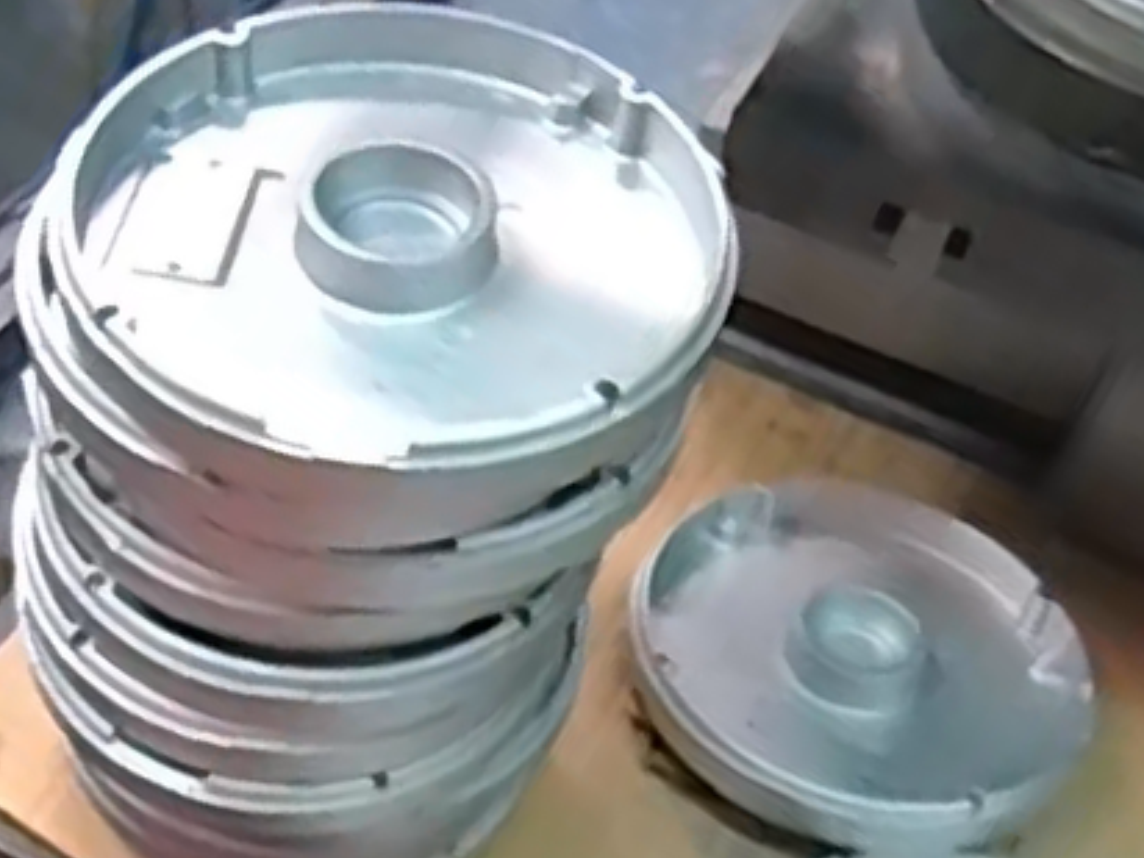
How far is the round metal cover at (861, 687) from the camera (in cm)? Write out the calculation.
Endpoints: (631, 663), (1092, 663)
True size ≈ 14.7 cm
Size in pixels = 1092 - 631 = 461 px
Focal length ≈ 1620 px
Distance = focal length · true size / size in pixels = 1620 · 14.7 / 461 = 51.7 cm
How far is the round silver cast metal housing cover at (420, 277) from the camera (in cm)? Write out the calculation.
Endpoints: (17, 273), (735, 273)
True size ≈ 15.6 cm
Size in pixels = 735 - 17 = 718 px
Distance = focal length · true size / size in pixels = 1620 · 15.6 / 718 = 35.2 cm
